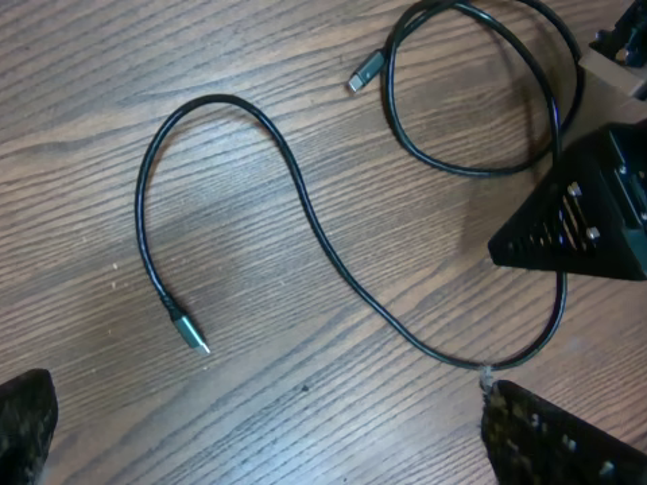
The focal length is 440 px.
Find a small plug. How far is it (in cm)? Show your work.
Location: (370, 69)
Edge pixels: (349, 89), (382, 55)
Apparent size = sqrt((382 - 349)^2 + (89 - 55)^2) = 47 px
Actual size: about 2.9 cm
Distance from the camera = focal length * actual size / apparent size = 440 * 2.9 / 47 = 27.1 cm
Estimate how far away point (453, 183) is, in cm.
28.4
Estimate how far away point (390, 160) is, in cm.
27.6
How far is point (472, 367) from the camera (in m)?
0.293
